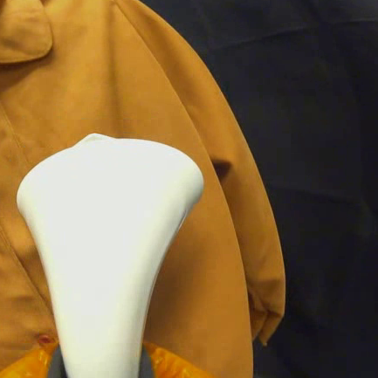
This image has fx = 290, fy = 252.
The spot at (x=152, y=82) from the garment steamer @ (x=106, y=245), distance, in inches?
6.0 inches
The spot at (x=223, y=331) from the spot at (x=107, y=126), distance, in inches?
8.7 inches
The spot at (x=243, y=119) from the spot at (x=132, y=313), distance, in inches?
26.7 inches
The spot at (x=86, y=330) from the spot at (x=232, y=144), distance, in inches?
7.5 inches
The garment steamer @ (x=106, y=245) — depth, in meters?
0.114 meters
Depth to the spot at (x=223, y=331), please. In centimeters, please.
23.0 centimeters
